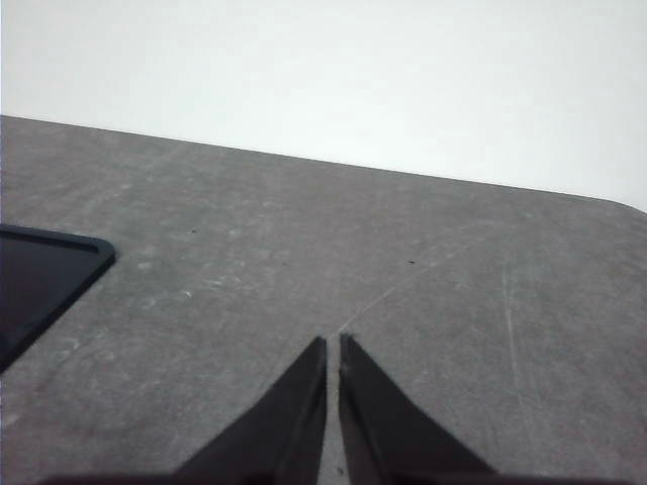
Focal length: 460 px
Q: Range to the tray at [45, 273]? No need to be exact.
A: about 15 inches
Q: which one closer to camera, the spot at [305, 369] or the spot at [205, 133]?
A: the spot at [305, 369]
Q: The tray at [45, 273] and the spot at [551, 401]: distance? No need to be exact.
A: about 16 inches
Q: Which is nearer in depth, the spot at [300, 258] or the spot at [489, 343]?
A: the spot at [489, 343]
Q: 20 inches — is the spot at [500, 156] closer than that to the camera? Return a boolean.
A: false
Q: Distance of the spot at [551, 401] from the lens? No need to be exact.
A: about 13 inches
